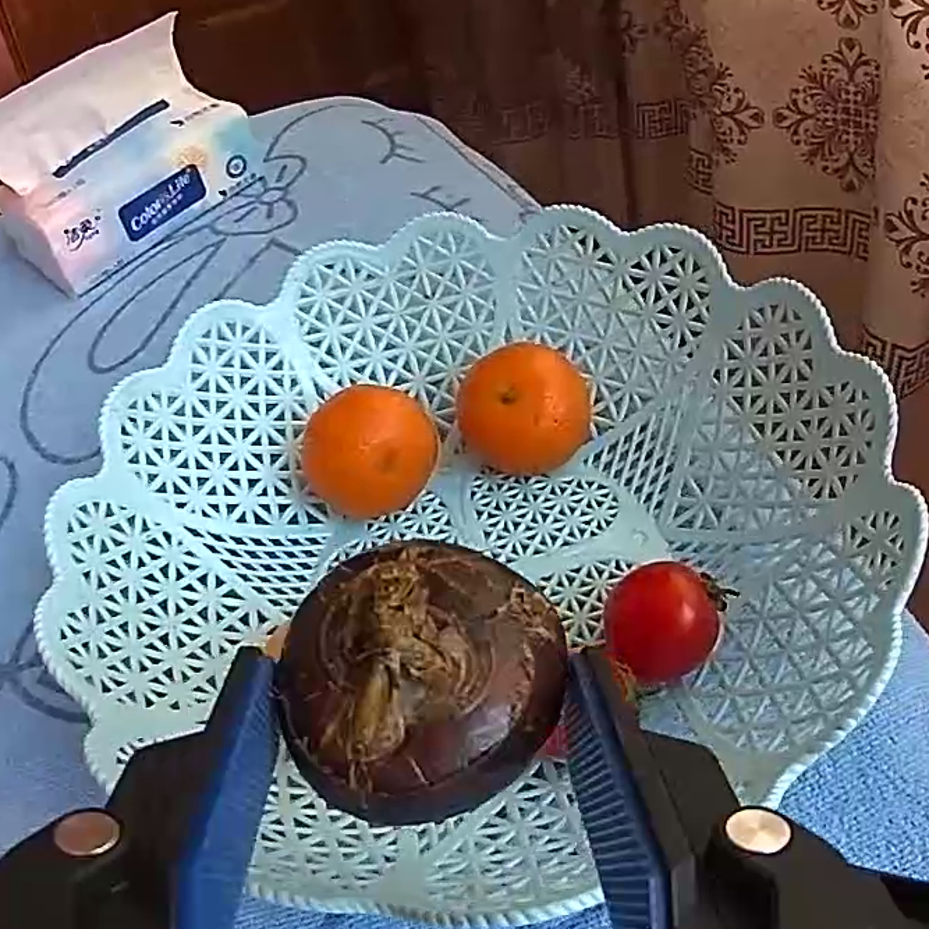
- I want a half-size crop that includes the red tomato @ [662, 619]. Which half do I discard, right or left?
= left
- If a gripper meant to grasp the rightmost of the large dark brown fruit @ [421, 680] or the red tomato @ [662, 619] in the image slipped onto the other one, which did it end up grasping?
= the large dark brown fruit
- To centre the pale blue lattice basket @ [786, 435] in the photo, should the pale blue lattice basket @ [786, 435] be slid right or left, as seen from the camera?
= left
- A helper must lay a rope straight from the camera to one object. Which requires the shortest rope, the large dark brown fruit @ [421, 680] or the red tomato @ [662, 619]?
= the large dark brown fruit
